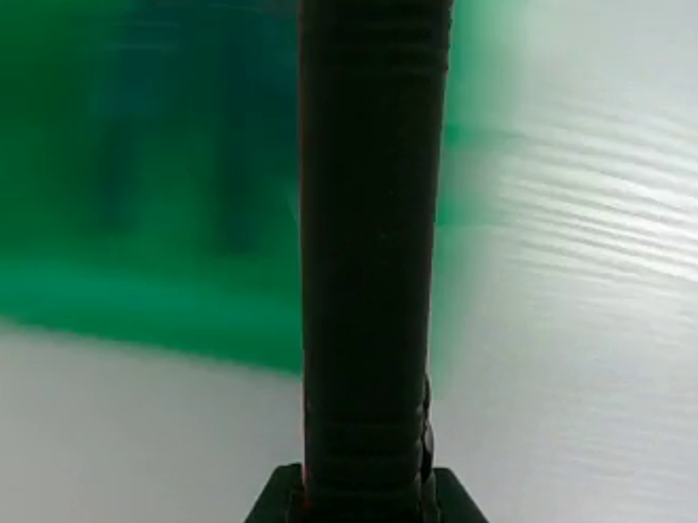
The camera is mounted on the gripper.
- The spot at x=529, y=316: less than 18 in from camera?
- Yes.
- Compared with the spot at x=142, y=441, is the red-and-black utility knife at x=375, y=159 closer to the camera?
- Yes.
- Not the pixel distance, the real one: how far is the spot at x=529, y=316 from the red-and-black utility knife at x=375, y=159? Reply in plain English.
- It's about 5.5 in.
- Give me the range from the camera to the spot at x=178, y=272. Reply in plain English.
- About 8.5 in from the camera.
